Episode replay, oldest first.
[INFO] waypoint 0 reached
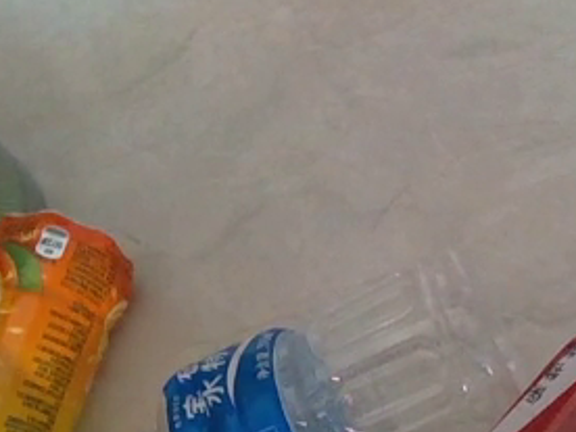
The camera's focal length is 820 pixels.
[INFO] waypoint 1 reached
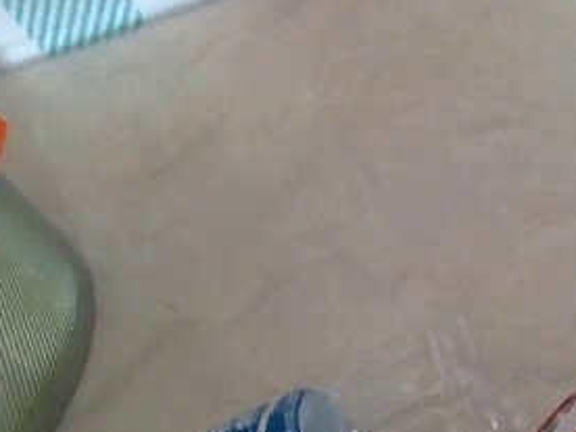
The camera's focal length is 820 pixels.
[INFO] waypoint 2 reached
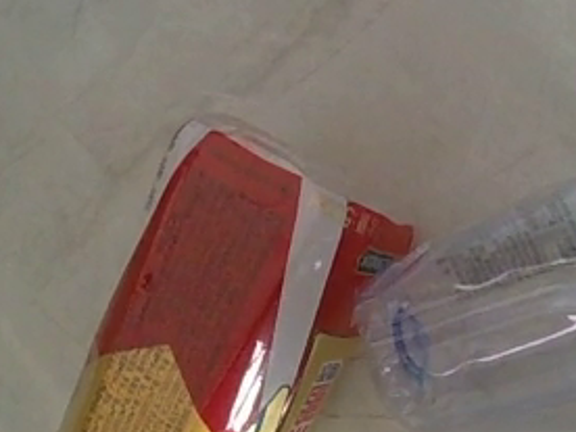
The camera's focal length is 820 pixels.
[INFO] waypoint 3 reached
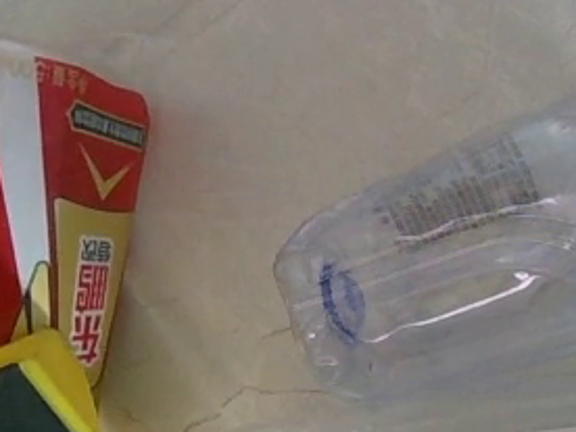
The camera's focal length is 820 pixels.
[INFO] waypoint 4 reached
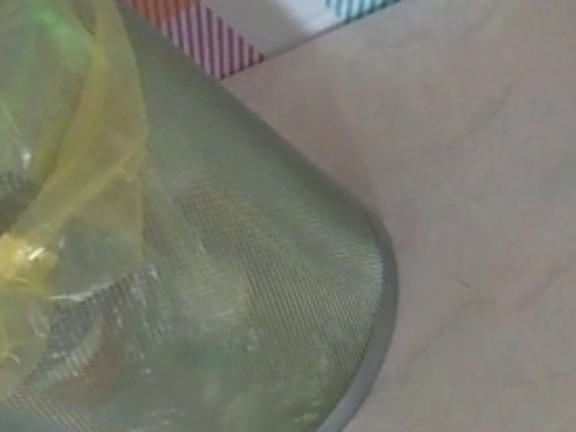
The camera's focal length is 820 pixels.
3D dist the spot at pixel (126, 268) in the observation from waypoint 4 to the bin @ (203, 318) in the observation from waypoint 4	6.1 centimetres
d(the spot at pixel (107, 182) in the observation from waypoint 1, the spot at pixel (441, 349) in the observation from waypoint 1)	26.3 centimetres
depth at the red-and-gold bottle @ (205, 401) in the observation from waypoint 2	21.8 centimetres
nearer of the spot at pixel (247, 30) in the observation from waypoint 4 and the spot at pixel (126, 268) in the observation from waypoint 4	the spot at pixel (126, 268) in the observation from waypoint 4
